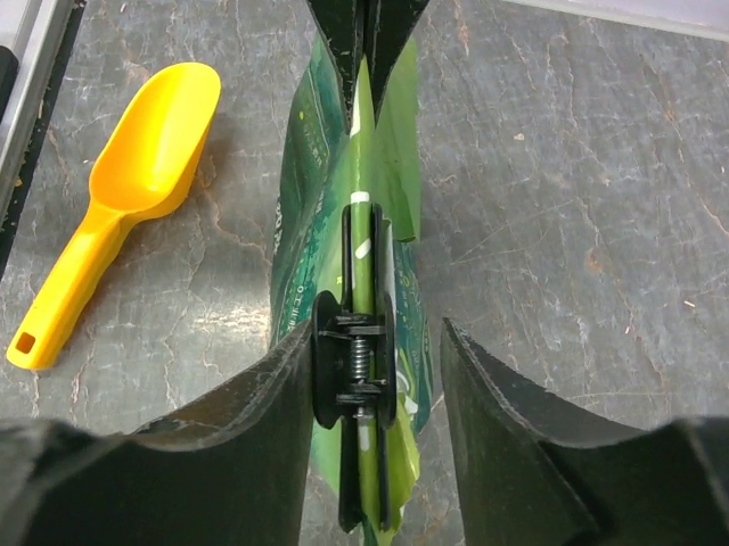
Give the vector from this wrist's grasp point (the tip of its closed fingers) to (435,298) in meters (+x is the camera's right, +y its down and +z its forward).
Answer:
(0.050, 0.002, 0.225)

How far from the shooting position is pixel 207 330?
13.76 inches

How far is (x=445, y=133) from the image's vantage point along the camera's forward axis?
0.42 m

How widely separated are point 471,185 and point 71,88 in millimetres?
326

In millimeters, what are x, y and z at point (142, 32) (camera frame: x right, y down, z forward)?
(-183, -200, 413)

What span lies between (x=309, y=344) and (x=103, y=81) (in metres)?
0.37

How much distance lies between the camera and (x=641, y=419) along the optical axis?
1.193 ft

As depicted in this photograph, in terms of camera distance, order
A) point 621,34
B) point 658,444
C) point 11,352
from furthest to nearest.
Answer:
point 621,34 > point 11,352 > point 658,444

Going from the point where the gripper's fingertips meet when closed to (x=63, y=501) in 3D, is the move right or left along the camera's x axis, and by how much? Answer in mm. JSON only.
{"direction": "left", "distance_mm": 28}

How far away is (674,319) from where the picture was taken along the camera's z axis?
0.39 meters

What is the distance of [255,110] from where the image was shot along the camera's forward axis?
403 millimetres

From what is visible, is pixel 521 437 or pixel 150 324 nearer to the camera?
pixel 521 437

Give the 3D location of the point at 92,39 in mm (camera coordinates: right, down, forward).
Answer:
(-220, -190, 406)

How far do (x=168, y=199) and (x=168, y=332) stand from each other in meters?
0.09

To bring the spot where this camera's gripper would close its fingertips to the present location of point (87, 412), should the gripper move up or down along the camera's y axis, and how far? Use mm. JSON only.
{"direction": "down", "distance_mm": 73}

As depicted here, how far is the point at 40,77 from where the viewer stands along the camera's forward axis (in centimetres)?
39.1

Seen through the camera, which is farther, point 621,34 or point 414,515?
point 621,34

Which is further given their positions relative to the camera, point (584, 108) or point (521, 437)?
point (584, 108)

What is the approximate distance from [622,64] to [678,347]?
275 millimetres

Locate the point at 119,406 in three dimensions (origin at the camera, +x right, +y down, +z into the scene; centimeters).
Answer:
(-16.2, 8.8, 33.0)

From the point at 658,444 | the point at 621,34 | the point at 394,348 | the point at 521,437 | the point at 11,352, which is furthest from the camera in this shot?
the point at 621,34

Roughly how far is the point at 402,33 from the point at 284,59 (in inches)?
11.72

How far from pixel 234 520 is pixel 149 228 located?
0.33 metres

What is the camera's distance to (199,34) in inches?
16.47

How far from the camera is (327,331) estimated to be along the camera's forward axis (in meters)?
0.14

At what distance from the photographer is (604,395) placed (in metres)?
0.37

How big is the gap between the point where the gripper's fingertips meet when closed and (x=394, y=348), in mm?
7
